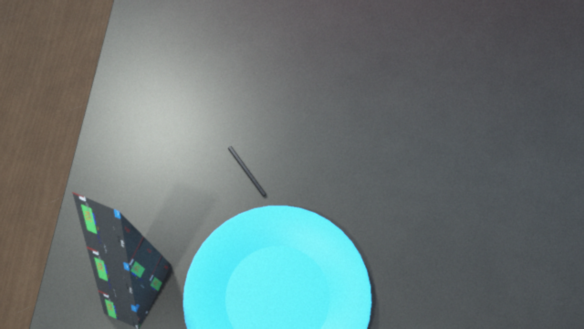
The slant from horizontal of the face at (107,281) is 69°.
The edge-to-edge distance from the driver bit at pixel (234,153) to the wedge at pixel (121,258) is 12.5 cm.
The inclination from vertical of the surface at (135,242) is 0°.
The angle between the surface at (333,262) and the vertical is 70°.
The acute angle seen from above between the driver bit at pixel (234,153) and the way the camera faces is 34°.
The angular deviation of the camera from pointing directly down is 22°.
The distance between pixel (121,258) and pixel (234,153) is 21.0 cm.
